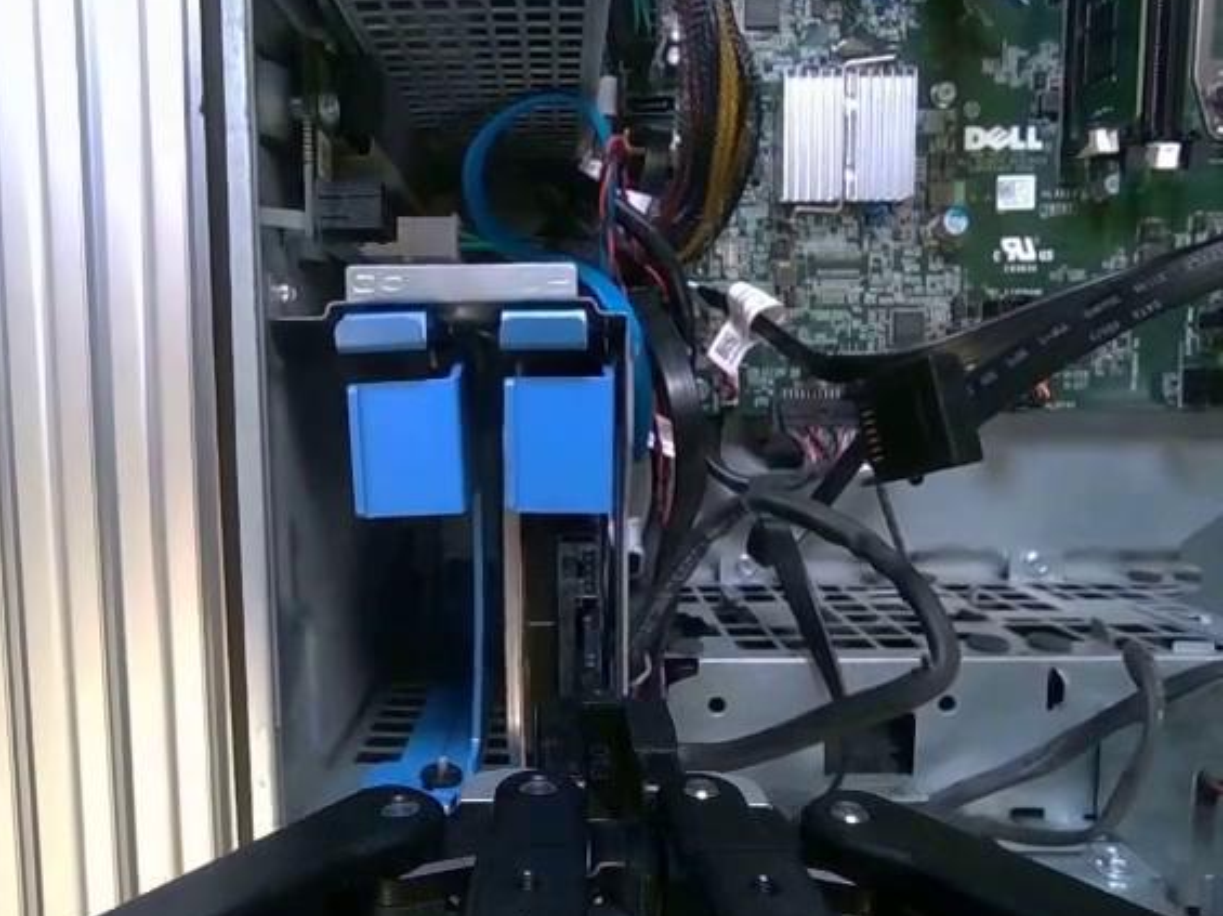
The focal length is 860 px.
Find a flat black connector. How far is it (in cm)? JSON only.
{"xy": [914, 423], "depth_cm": 10.5}
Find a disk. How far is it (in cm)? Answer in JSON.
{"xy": [557, 445], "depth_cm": 16.3}
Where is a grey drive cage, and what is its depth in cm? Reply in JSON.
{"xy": [468, 284], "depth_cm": 16.1}
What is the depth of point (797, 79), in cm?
27.9
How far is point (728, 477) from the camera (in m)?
0.288
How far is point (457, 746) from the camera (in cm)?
21.6
